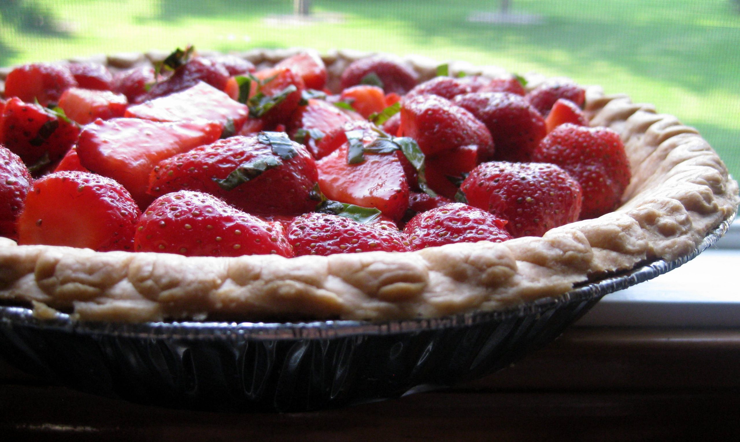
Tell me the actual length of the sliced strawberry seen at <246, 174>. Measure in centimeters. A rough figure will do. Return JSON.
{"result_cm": 4}
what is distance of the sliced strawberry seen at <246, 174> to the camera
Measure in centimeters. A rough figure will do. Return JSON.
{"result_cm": 21}
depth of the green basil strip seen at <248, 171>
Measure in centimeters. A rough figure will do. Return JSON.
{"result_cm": 21}
